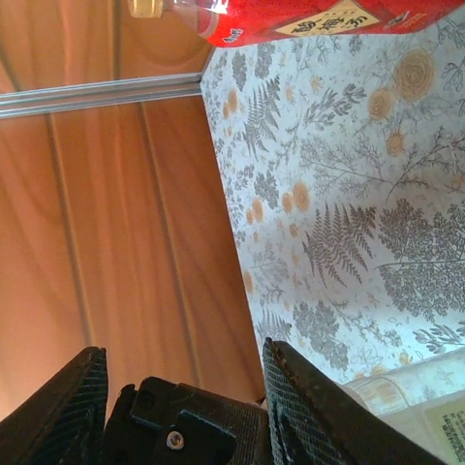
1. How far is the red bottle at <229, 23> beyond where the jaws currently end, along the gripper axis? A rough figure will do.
Roughly 18 cm
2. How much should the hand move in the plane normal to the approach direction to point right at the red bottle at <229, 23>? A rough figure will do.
3 cm to the right and 8 cm up
